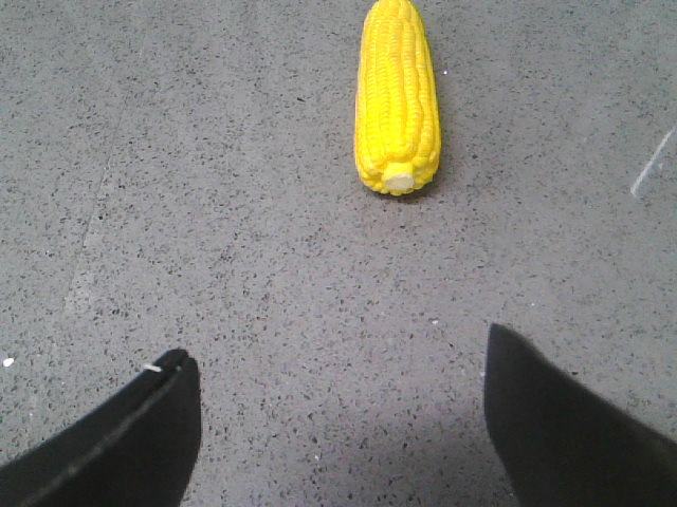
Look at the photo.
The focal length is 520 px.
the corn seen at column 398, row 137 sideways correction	Right 0.030 metres.
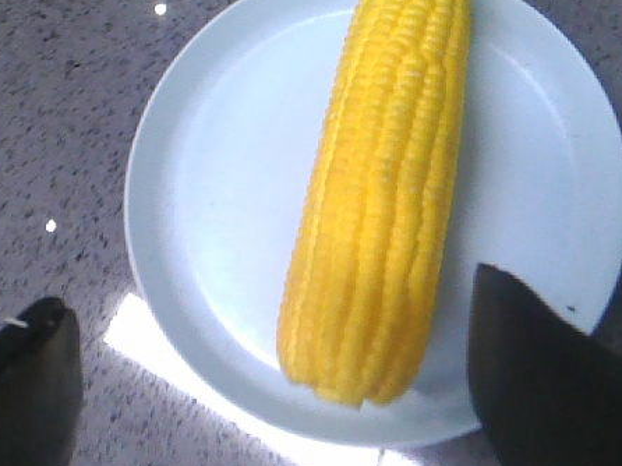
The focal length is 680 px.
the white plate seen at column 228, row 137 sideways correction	Left 0.020 metres.
